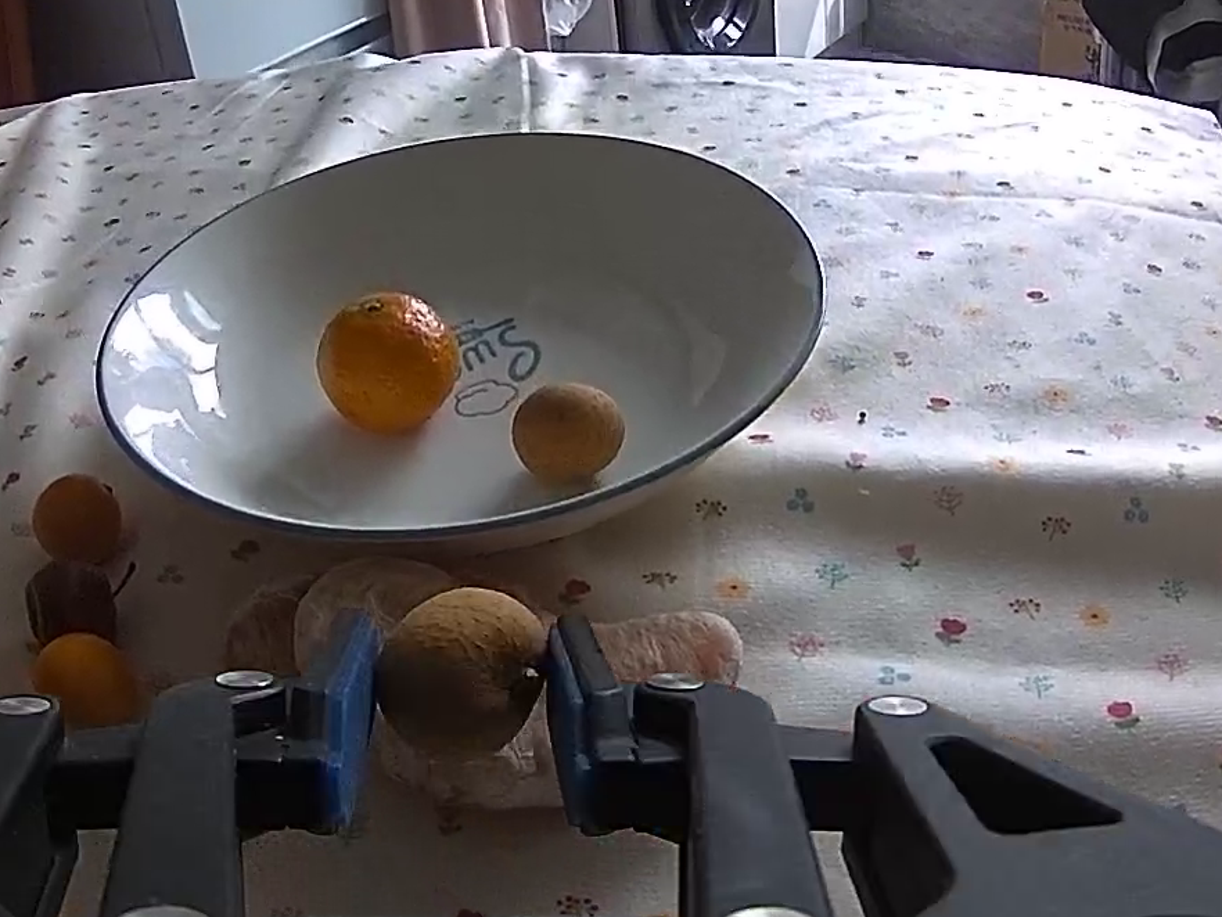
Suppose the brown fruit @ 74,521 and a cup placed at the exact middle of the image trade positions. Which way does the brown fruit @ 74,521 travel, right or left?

right

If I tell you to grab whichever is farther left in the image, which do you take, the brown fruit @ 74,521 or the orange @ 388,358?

the brown fruit

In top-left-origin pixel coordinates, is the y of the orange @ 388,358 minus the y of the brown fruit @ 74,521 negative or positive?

negative

